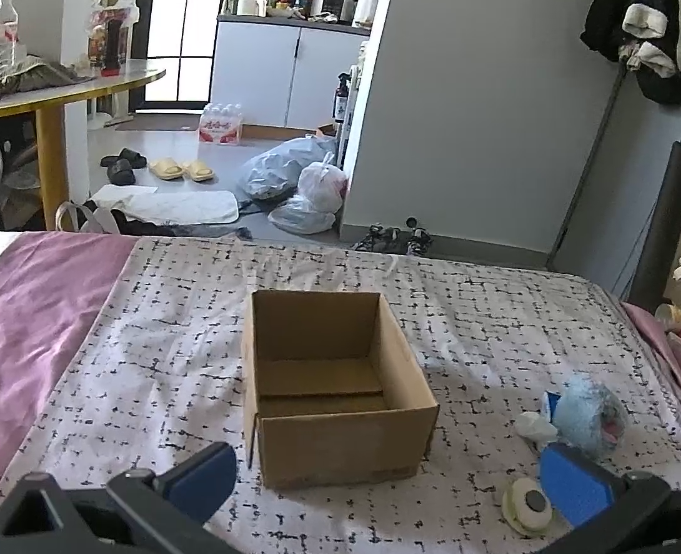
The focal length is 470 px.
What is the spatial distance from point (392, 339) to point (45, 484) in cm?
44.3

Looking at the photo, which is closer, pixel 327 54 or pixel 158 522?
pixel 158 522

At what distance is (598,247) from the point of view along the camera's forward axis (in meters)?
1.596

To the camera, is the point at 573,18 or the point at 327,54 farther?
the point at 327,54

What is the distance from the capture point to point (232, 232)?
1.758 meters

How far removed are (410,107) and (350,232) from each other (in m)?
0.534

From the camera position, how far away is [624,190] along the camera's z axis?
145.9cm

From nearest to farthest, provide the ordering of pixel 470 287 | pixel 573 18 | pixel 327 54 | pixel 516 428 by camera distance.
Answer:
1. pixel 516 428
2. pixel 470 287
3. pixel 573 18
4. pixel 327 54

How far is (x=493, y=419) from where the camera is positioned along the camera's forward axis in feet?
1.712

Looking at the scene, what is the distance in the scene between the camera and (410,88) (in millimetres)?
1545

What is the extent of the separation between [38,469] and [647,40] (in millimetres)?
1638

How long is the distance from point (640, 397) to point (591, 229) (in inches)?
49.37

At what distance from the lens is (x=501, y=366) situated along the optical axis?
62.2cm

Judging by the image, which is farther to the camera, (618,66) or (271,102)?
(271,102)

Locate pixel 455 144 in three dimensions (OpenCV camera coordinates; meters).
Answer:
(0.419, -0.506, 1.667)

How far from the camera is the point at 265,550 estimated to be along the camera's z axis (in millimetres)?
349

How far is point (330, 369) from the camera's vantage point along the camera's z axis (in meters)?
0.557

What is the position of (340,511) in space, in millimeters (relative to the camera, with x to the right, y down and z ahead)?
(-4, 214, 391)

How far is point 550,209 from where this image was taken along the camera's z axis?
1.816 m

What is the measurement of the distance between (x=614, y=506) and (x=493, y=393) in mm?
538

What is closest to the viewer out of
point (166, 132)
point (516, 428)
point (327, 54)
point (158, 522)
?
point (158, 522)

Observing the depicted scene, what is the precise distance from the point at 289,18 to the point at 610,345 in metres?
2.636

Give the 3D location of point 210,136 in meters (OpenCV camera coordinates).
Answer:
(-0.766, -0.828, 2.572)
